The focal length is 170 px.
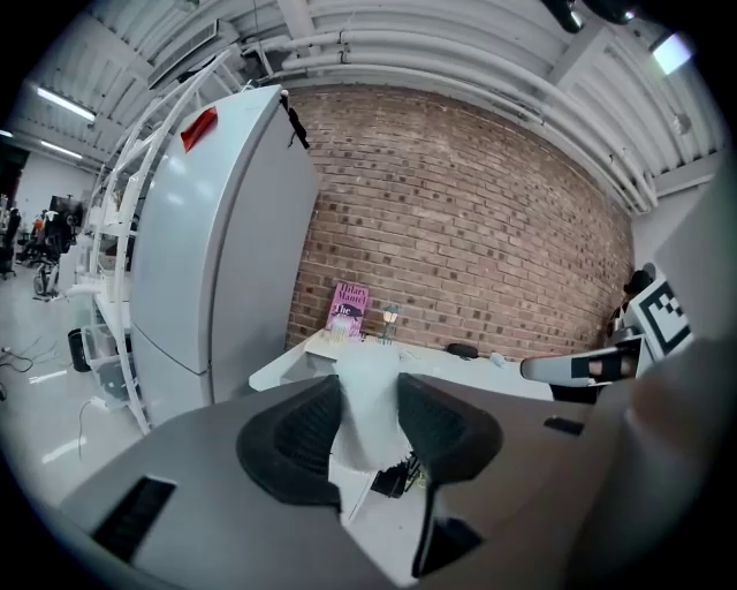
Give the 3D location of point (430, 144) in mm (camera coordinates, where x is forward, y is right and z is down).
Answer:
(847, 386, -915)

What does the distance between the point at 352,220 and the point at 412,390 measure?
36.38 inches

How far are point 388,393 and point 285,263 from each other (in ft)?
2.423

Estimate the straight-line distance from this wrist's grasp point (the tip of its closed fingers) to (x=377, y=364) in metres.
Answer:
0.020

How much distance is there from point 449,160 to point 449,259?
2.055 feet

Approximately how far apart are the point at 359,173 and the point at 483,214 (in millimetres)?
746

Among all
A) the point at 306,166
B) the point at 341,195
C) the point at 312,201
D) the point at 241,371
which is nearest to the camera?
the point at 241,371

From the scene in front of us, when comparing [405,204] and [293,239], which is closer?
[293,239]

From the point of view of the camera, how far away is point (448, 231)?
2.820 feet

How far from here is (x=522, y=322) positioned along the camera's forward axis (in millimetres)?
844

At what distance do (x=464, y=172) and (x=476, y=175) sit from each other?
78mm

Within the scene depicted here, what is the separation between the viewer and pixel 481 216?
2.769 feet

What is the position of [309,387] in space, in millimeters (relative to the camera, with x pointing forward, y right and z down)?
(75, -28, 46)

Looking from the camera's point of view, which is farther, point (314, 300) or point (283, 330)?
point (314, 300)

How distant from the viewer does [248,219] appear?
423 millimetres

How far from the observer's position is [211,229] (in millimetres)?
305

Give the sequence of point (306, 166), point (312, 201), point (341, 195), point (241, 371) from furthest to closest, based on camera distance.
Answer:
point (341, 195)
point (312, 201)
point (306, 166)
point (241, 371)

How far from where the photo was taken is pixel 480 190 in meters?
0.838

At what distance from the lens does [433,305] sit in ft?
2.872

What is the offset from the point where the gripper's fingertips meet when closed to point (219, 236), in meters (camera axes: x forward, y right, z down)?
(0.228, -0.370, -0.190)

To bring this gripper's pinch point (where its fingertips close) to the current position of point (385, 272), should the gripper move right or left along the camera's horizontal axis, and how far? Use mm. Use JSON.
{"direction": "right", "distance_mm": 83}

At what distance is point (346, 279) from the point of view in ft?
2.950

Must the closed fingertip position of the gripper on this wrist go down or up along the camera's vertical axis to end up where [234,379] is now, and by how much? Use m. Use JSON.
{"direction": "down", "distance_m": 0.249}

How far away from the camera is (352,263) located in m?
0.895

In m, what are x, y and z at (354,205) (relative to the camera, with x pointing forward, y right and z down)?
(0.886, -0.073, -0.473)

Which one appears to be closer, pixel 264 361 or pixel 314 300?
pixel 264 361
